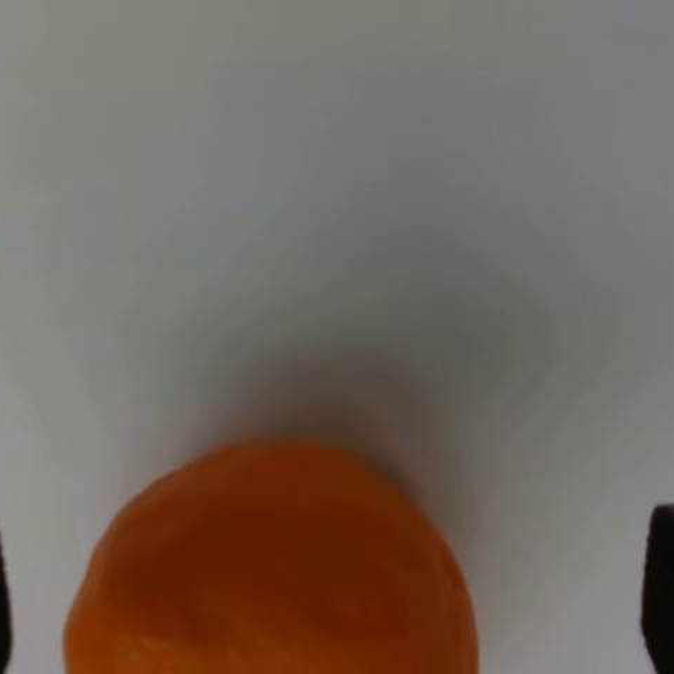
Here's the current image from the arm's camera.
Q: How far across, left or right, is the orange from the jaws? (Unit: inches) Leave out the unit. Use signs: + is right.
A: -0.3
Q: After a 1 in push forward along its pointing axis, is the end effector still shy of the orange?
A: no
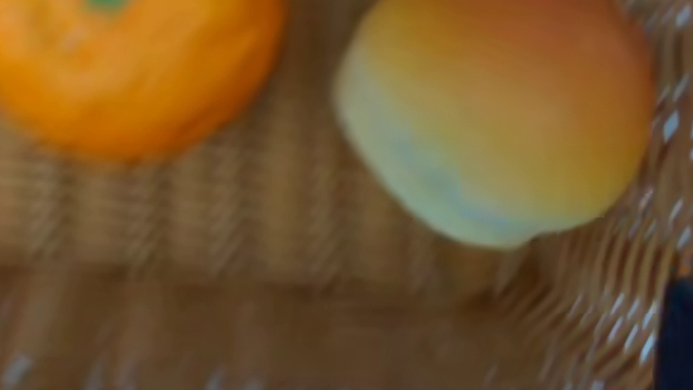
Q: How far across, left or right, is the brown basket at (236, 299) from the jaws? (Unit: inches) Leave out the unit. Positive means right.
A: -0.5
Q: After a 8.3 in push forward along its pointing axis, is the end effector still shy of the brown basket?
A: no
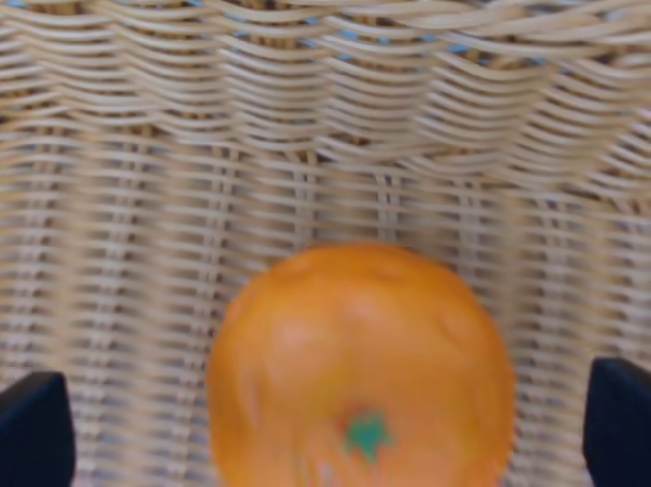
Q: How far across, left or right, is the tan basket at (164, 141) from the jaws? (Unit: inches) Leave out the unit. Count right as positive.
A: -1.8
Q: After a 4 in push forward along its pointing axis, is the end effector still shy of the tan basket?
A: no
